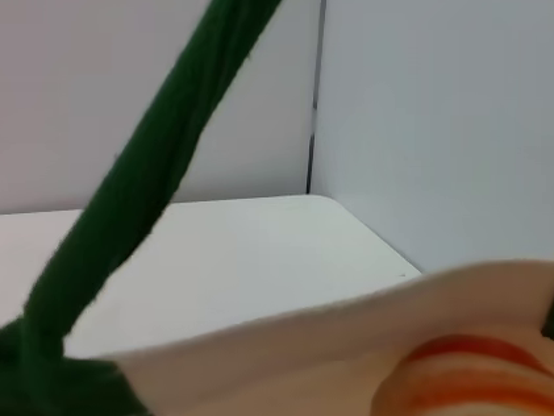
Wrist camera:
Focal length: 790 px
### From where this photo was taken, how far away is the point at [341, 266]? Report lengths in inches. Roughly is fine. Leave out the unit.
27

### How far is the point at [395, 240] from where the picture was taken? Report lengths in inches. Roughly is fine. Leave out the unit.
28

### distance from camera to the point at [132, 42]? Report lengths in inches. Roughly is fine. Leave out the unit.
30

